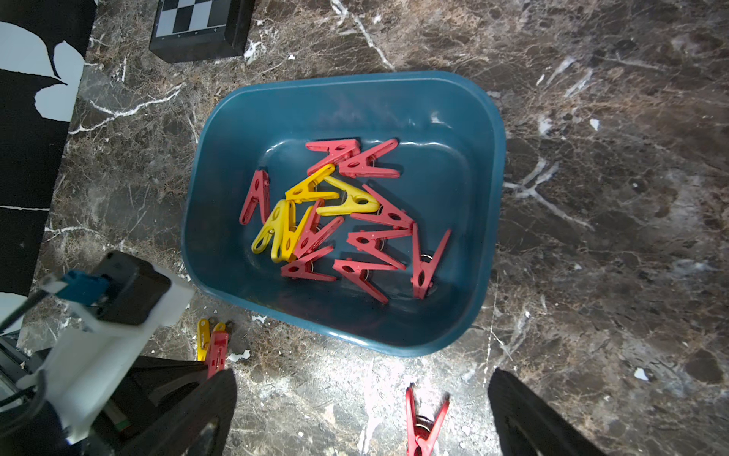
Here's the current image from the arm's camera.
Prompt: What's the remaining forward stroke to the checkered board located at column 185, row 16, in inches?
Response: 13.1 in

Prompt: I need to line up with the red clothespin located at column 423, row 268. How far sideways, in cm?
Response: 4.8 cm to the right

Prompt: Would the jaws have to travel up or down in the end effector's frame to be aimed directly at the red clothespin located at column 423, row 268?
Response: down

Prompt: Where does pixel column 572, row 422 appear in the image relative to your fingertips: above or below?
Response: below

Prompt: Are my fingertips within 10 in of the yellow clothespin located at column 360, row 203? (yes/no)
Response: yes

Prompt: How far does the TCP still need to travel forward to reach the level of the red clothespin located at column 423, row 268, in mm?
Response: 106 mm

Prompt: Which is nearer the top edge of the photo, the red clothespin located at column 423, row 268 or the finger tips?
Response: the red clothespin located at column 423, row 268

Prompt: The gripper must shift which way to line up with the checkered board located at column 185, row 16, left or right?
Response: left

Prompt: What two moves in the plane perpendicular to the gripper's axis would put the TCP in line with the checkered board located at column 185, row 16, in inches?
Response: 8.7 in to the left / 6.8 in up

